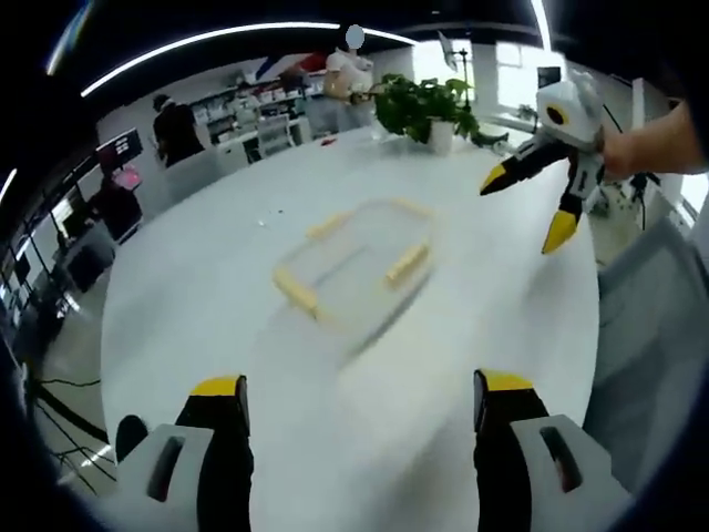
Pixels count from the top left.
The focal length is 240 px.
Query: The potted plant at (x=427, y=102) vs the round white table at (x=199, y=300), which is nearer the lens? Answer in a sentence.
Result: Comparing how far the potted plant at (x=427, y=102) and the round white table at (x=199, y=300) are from the camera, the nearer is the round white table.
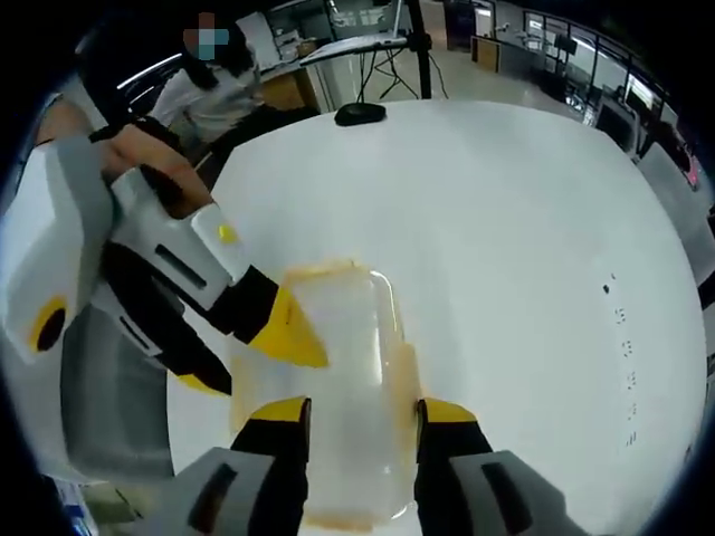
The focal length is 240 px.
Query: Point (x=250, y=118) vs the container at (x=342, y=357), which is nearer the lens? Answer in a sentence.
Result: Comparing how far point (x=250, y=118) and the container at (x=342, y=357) are from the camera, the nearer is the container at (x=342, y=357).
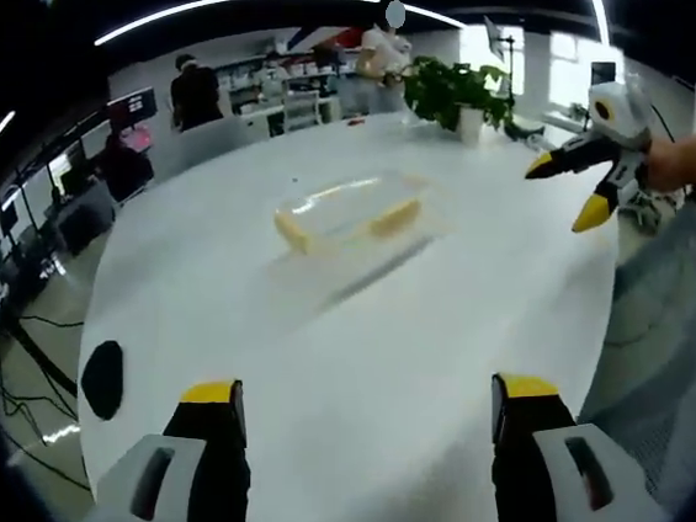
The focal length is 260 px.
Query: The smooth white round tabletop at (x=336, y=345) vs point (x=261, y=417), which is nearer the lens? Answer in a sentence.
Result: Comparing how far the smooth white round tabletop at (x=336, y=345) and point (x=261, y=417) are from the camera, the nearer is point (x=261, y=417).
